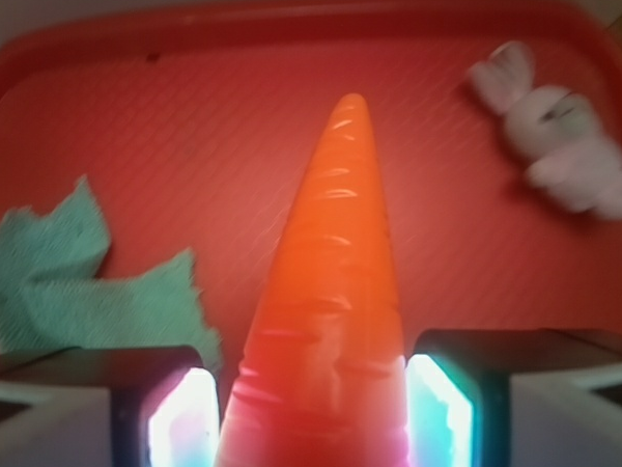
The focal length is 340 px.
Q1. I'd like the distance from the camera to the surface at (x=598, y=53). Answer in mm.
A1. 209

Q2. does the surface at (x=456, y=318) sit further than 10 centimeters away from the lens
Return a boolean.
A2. True

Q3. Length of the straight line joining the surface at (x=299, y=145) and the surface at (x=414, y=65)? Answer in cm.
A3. 8.7

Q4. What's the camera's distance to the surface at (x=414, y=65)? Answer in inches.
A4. 8.1

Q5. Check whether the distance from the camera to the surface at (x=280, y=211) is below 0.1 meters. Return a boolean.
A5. False

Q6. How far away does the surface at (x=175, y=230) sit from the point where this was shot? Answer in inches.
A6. 7.4

